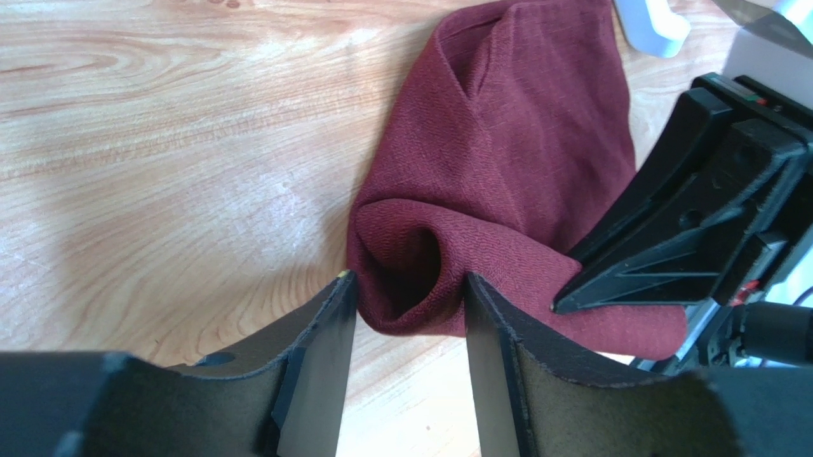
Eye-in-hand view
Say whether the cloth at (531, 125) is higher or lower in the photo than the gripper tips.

Higher.

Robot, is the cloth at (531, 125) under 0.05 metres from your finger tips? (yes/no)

No.

